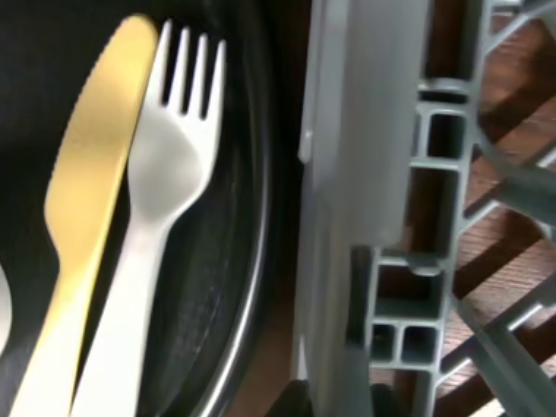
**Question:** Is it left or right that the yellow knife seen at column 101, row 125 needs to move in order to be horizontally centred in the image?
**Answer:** Right

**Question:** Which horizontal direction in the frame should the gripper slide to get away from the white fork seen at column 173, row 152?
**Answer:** Right

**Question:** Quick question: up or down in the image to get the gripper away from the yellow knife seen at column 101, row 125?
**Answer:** Down

